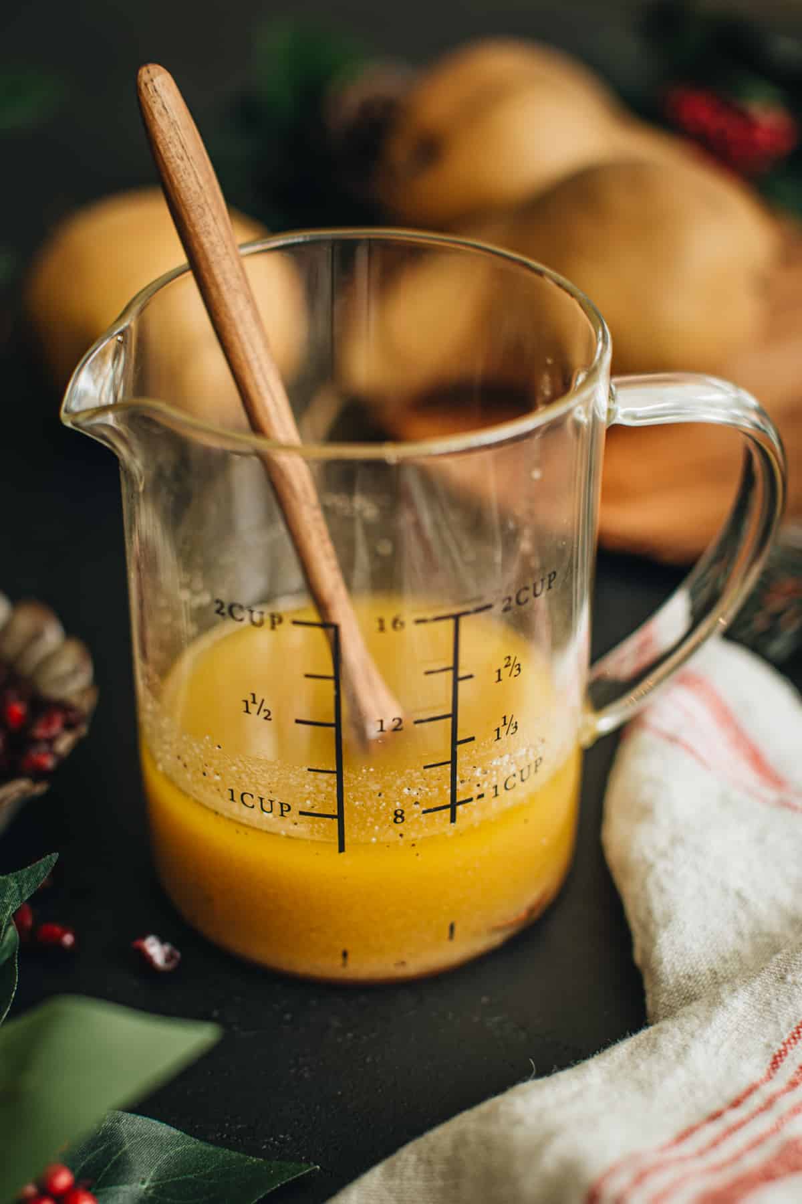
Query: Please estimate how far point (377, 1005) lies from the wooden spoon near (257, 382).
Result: 0.127m
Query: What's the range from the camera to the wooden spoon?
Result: 0.390m
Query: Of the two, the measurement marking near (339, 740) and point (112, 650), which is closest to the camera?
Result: The measurement marking near (339, 740)
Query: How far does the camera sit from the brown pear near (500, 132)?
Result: 0.624m
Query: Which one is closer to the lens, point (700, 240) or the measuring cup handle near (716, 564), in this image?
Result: The measuring cup handle near (716, 564)
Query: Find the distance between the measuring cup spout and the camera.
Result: 0.395m
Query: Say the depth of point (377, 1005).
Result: 0.420m
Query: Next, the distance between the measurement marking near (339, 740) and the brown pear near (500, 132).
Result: 0.293m
